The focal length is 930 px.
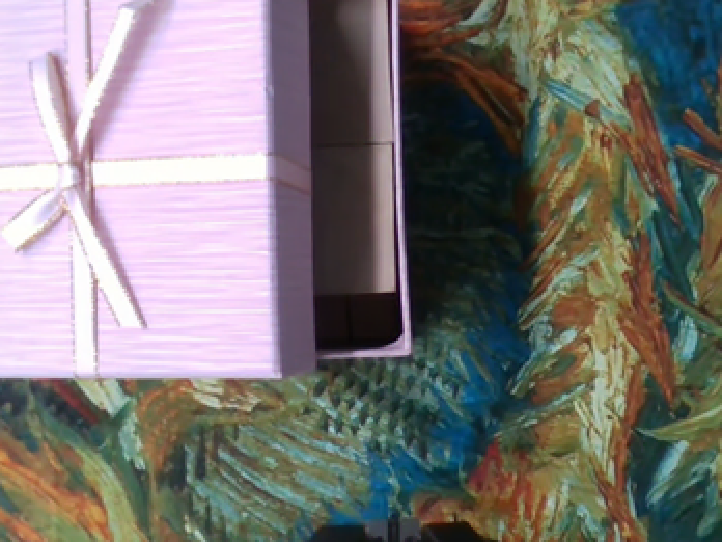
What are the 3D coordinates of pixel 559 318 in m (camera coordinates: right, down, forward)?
(0.090, 0.022, 0.423)

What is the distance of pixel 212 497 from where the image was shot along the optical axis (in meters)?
0.432

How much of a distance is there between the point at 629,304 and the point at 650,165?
6.4cm

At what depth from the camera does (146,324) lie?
0.343 m

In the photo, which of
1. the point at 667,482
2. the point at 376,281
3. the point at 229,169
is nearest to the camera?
the point at 229,169

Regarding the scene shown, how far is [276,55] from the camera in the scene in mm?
329

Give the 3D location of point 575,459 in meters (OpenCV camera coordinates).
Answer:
(0.098, 0.086, 0.422)

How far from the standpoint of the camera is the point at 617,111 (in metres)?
0.423

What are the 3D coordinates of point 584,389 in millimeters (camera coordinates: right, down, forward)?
(102, 54, 423)

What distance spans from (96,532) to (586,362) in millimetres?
237

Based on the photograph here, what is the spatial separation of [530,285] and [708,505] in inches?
5.08

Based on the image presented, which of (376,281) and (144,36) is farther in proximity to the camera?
(376,281)

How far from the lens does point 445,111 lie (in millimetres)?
425

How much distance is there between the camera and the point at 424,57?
0.426 metres

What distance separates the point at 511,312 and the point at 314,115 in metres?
0.131

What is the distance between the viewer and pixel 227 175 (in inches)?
13.02

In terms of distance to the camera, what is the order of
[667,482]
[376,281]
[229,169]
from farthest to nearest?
1. [667,482]
2. [376,281]
3. [229,169]

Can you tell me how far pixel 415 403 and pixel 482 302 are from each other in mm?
55

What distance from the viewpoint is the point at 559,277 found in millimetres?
423

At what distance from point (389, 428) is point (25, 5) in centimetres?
22.9

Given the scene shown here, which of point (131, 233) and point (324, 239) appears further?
point (324, 239)

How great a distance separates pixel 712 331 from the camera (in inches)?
16.56

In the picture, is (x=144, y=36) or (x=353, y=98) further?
(x=353, y=98)
